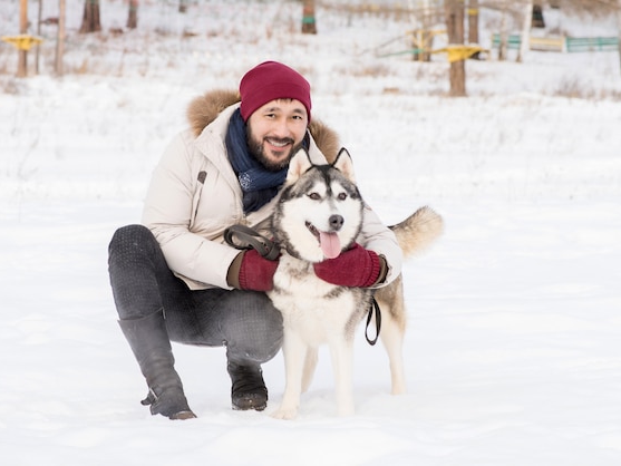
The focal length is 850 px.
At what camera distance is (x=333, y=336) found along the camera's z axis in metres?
3.28

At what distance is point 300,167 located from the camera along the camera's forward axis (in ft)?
10.8

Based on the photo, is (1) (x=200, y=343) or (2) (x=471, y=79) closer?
(1) (x=200, y=343)

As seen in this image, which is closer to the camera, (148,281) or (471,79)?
(148,281)

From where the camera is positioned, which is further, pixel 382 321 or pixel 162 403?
pixel 382 321

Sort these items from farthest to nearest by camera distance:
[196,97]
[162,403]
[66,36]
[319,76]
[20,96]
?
[66,36], [319,76], [20,96], [196,97], [162,403]

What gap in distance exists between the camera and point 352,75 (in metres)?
21.8

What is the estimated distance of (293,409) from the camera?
10.9ft

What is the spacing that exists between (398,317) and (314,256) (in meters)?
0.72

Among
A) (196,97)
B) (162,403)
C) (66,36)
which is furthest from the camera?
(66,36)

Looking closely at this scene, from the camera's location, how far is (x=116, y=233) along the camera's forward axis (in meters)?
3.32

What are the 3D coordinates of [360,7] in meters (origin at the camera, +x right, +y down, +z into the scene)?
(1.84, -8.30, 31.04)

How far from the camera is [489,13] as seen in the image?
34.1 meters

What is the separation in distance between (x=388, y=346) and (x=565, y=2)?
1120 inches

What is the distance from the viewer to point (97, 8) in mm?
28206

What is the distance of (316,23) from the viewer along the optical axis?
29.7 m

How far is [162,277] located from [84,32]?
86.5ft

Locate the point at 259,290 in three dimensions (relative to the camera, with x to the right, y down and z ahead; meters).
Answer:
(-0.20, 0.23, 3.33)

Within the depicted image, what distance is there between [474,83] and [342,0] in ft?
39.5

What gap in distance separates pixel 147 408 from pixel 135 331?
0.38 m

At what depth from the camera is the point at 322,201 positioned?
3185 millimetres

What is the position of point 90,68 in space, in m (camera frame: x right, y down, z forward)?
(-5.33, -3.99, 20.59)

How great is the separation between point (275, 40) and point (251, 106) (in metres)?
24.3
